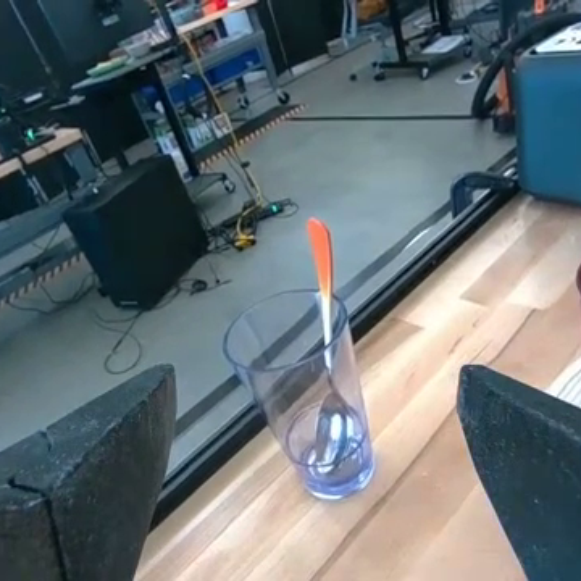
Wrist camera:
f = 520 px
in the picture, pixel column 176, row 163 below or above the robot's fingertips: above
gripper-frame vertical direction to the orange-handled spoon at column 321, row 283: down
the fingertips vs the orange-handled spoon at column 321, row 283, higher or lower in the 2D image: lower
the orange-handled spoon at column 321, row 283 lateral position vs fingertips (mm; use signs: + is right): 24
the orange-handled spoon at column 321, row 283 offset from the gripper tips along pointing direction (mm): 243
